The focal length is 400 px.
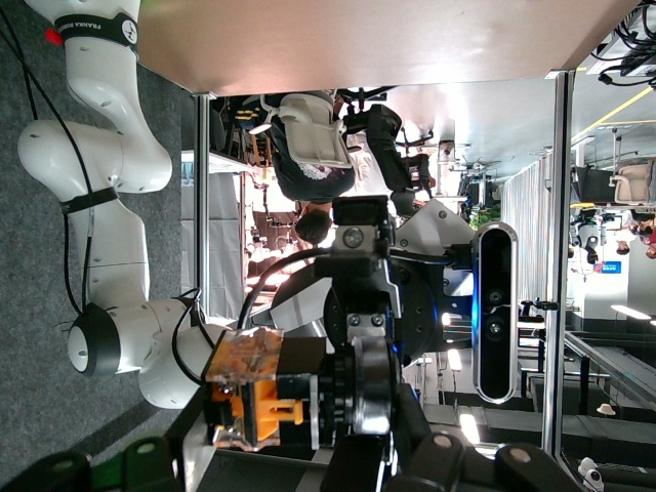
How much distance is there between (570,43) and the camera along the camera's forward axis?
3.232 feet

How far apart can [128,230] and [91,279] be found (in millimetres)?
95

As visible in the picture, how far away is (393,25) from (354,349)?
3.093 feet

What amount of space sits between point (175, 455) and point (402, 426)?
0.070m

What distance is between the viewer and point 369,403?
0.138 meters

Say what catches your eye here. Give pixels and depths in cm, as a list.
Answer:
- orange switch (269, 390): 13.6 cm

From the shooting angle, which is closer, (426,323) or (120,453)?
(120,453)

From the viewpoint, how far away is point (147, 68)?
1.151 metres

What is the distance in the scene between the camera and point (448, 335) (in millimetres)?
307

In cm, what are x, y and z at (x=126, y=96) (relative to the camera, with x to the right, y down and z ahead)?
(-36.0, -26.9, 69.2)

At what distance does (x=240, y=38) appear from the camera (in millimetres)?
965

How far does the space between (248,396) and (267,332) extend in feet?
0.101

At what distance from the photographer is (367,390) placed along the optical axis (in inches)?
5.47

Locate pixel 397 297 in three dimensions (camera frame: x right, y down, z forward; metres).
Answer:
(0.049, 0.035, 0.296)

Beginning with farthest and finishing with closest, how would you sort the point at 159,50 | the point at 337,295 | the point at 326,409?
the point at 159,50
the point at 337,295
the point at 326,409

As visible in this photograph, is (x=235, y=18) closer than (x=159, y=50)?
Yes

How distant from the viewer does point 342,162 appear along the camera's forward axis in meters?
2.252

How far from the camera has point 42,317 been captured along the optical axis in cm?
88.5
